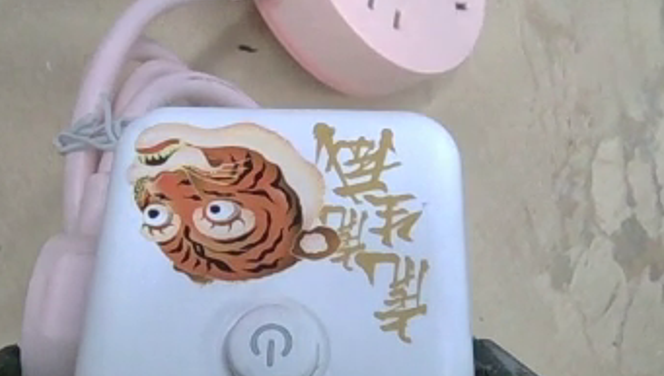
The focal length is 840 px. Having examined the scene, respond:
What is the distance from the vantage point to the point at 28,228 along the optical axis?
0.846 feet

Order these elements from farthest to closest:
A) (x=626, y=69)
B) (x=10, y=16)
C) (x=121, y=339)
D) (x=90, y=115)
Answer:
(x=626, y=69)
(x=10, y=16)
(x=90, y=115)
(x=121, y=339)

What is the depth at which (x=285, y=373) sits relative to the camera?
111mm

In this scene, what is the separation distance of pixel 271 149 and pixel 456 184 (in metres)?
0.029

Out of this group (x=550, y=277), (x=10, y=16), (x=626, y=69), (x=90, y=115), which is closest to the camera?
(x=90, y=115)

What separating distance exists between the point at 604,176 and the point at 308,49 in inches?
7.02

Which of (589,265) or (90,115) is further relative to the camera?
(589,265)

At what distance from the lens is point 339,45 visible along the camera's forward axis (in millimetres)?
268

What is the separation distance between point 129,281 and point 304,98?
0.198 m

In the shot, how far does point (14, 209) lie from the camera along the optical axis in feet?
0.840

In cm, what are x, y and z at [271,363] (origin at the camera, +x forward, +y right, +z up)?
(11.2, -0.8, -2.4)

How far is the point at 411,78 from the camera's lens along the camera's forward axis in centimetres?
29.0

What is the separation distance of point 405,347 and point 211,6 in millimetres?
206

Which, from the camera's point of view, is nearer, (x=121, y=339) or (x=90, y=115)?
(x=121, y=339)

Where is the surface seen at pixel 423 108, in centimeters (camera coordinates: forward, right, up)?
(33.7, 3.6, 3.2)

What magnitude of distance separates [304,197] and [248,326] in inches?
0.88

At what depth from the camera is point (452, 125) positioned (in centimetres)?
34.4

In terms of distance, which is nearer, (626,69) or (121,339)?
(121,339)

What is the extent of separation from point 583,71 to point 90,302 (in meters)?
0.311

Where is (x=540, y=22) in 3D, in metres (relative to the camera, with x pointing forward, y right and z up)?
(0.373, 0.091, 0.072)

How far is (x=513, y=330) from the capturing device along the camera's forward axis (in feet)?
1.153

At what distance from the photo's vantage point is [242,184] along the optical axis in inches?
5.02

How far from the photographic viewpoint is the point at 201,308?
0.384 ft
